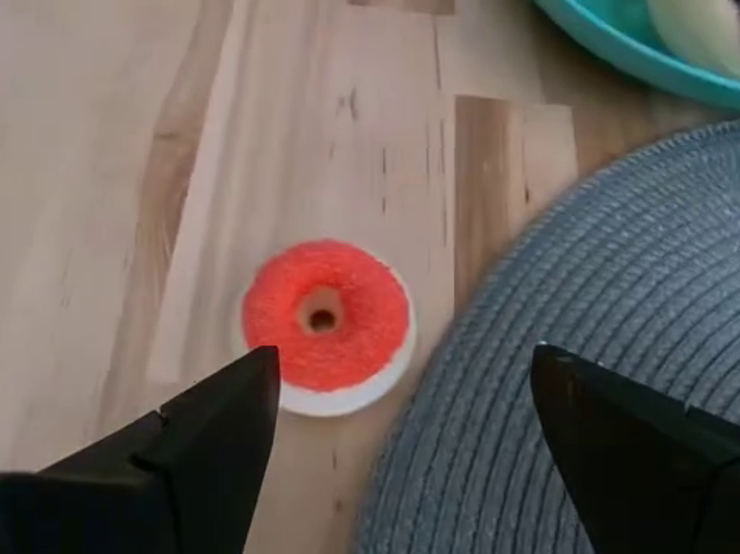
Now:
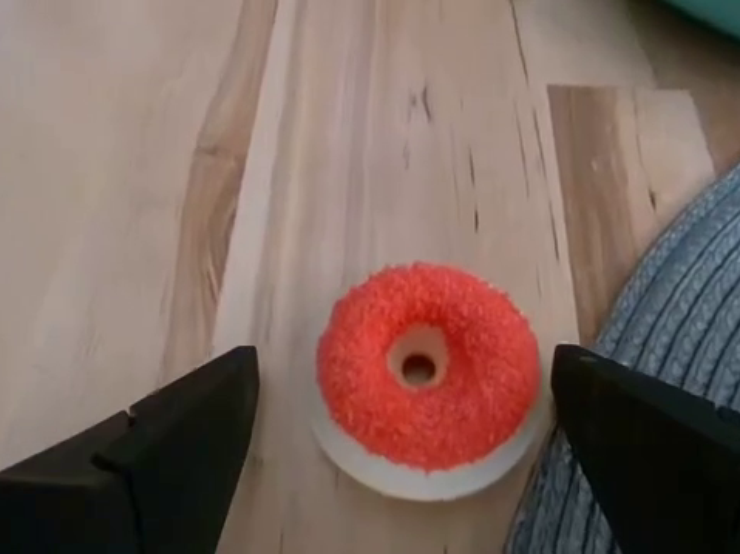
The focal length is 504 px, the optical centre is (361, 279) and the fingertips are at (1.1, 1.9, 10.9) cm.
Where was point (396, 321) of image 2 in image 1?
[303, 284]
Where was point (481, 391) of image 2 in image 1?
[359, 337]
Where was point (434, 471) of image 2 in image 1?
[322, 393]
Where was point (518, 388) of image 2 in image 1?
[388, 336]
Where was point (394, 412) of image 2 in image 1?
[295, 350]
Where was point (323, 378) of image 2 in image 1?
[245, 323]
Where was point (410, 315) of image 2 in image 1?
[314, 280]
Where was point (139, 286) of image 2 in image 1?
[105, 247]
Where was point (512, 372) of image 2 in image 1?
[384, 324]
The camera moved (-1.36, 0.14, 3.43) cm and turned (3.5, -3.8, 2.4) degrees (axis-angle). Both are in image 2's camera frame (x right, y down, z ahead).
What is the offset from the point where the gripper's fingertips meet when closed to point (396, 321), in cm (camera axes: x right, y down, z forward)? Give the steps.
Match in image 1: (303, 284)
Lens distortion: small
With the camera's turn undone = (303, 284) rotated by (-3.5, 3.8, -2.4) degrees = (337, 316)
Parallax in x = 337 - 396 = -59 px
Pixels from centre = 337 - 361 = -24 px
Depth = (focal length * move right - pixels from centre * move ahead) / parallax = (504 * (-1.36) - (-24) * 3.43) / (-59) = (-685.44 - (-82.32)) / (-59) = -603.12 / (-59) = 10.2 cm
Right of the camera = (x - centre x) * depth / focal length = (396 - 361) * 10.2 / 504 = 0.7 cm
Down from the camera = (y - centre y) * depth / focal length = (321 - 279) * 10.2 / 504 = 0.8 cm
From the fingertips = (right, down, depth) - fingertips = (0.7, 0.8, 10.2) - (1.1, 1.9, 10.9) = (-0.4, -1.1, -0.7) cm
Between the fingers? maybe
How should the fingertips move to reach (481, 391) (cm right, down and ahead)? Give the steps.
Match in image 1: (359, 337)
Lens distortion: small
With the camera's turn undone = (359, 337) rotated by (-3.5, 3.8, -2.4) degrees = (396, 368)
Parallax in x = 396 - 481 = -85 px
Pixels from centre = 396 - 361 = 35 px
Depth = (focal length * move right - pixels from centre * move ahead) / parallax = (504 * (-1.36) - 35 * 3.43) / (-85) = (-685.44 - 120.05) / (-85) = -805.49 / (-85) = 9.5 cm
Right of the camera = (x - centre x) * depth / focal length = (481 - 361) * 9.5 / 504 = 2.3 cm
Down from the camera = (y - centre y) * depth / focal length = (391 - 279) * 9.5 / 504 = 2.1 cm
From the fingertips = (right, down, depth) - fingertips = (2.3, 2.1, 9.5) - (1.1, 1.9, 10.9) = (1.2, 0.2, -1.4) cm
Between the fingers? yes
